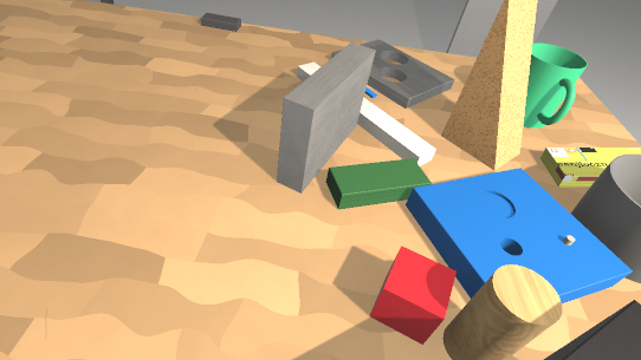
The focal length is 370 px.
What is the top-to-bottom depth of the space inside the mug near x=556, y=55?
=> Roughly 9 cm.
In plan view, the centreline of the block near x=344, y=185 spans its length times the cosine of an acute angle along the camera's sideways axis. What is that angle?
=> Roughly 18 deg.
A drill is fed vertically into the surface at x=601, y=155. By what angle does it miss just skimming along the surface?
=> Roughly 81 deg.
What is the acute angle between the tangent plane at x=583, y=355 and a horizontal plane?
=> Roughly 0 deg.
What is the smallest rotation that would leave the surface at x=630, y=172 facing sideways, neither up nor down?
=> Roughly 3 deg.
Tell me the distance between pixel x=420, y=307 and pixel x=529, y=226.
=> Roughly 17 cm.
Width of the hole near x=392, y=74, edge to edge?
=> Roughly 4 cm.
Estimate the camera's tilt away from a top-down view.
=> Roughly 47 deg.
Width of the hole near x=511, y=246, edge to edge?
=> Roughly 2 cm.
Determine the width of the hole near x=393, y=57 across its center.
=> Roughly 5 cm.
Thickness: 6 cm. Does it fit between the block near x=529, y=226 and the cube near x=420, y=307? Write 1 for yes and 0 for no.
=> 0
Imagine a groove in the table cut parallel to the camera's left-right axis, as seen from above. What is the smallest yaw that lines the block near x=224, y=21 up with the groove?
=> Roughly 8 deg.
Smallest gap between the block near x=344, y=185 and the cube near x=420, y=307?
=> Roughly 8 cm.
